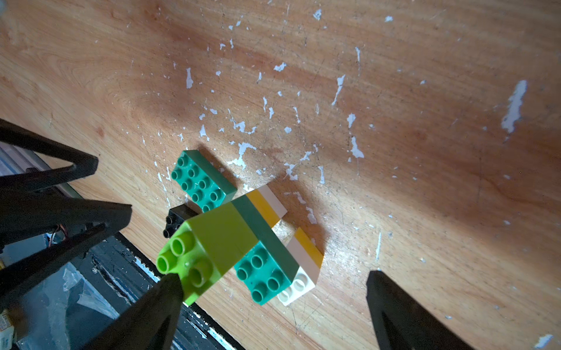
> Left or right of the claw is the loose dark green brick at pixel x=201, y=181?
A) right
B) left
B) left
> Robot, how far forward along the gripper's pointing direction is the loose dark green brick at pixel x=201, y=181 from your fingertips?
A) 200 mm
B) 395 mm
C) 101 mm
C) 101 mm
